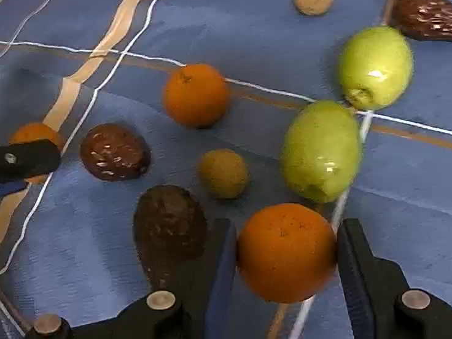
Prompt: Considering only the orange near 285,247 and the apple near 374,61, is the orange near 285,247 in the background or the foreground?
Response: the foreground

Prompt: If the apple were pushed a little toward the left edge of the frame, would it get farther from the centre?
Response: no

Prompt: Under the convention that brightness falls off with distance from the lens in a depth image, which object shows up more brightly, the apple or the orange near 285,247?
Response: the orange

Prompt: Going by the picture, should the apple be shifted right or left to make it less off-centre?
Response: left

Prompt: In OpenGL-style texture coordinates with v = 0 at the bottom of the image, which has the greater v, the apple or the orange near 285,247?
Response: the apple

